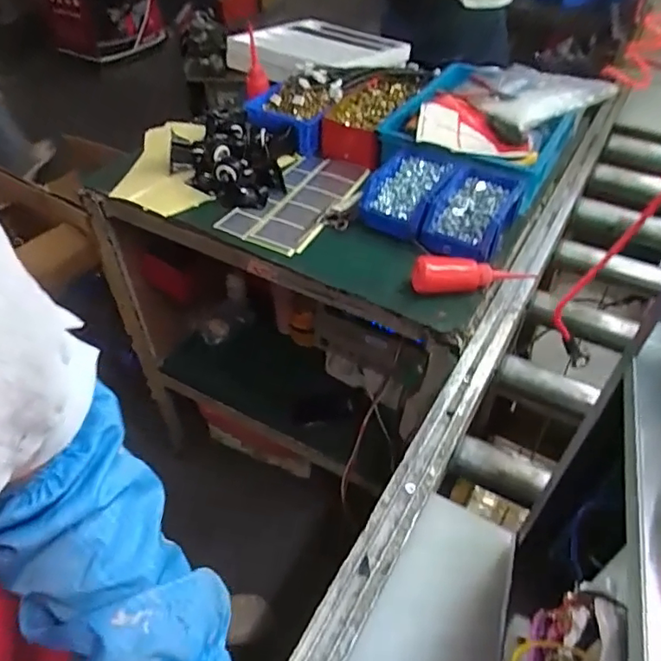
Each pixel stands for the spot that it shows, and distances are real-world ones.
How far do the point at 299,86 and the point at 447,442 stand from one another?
2.477 ft

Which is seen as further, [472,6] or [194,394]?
[472,6]

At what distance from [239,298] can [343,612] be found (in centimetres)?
89.8

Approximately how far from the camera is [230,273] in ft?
4.210

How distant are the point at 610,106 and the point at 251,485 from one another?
1338 mm

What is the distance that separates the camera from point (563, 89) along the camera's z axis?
95.7cm

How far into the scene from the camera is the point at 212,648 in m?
0.332

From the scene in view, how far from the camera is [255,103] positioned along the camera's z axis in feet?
3.351

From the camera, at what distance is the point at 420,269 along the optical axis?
2.443ft

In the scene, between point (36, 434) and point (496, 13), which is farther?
point (496, 13)

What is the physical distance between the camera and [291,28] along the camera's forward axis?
123.0 cm

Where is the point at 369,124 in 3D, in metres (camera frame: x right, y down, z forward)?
(0.074, -0.388, 1.031)

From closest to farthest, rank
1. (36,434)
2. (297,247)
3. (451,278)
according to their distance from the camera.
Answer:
1. (36,434)
2. (451,278)
3. (297,247)

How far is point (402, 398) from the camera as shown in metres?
1.045

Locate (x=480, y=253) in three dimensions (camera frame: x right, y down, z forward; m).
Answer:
(0.206, -0.106, 0.752)

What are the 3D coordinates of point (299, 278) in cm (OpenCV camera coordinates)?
(-4.3, -7.4, 77.6)

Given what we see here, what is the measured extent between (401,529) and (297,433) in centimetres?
57.0

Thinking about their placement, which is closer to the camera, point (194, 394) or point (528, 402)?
point (528, 402)

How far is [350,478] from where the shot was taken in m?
1.030

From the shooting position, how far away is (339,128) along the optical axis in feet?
3.083

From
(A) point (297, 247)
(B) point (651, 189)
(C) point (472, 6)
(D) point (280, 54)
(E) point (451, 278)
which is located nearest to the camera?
(E) point (451, 278)

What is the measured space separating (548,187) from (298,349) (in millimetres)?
606

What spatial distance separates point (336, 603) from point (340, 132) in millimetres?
737
